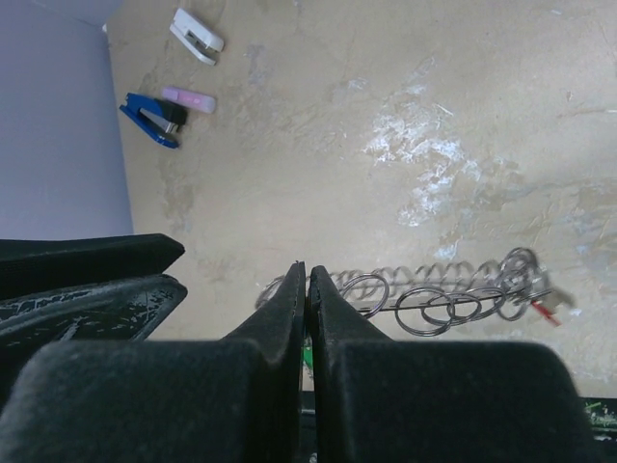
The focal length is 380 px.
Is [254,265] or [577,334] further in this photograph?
[254,265]

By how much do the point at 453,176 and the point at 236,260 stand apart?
0.319 metres

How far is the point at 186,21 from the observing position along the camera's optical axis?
0.555m

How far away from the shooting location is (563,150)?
0.319 meters

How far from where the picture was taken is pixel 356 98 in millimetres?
430

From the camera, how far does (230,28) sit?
541 mm

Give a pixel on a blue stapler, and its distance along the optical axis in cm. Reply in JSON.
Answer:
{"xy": [149, 121], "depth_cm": 62.4}

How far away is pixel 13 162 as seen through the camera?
1.927 ft

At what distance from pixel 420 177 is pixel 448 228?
60 mm

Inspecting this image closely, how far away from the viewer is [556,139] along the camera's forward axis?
0.322 meters

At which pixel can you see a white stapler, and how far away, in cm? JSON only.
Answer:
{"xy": [198, 36], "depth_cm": 53.9}

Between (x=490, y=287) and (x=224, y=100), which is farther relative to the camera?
(x=224, y=100)

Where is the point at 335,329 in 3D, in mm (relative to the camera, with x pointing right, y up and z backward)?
(5, -21, -85)

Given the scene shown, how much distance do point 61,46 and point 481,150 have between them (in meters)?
0.759

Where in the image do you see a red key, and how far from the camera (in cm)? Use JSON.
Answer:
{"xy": [546, 312], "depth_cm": 33.0}

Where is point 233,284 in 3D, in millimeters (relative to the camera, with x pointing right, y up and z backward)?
(-118, -69, -551)

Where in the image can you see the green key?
(307, 355)

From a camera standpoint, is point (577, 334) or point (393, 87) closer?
point (577, 334)

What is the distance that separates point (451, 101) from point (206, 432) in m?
0.398

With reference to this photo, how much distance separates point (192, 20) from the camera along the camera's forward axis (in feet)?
1.794

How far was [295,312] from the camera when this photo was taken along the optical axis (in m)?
0.097
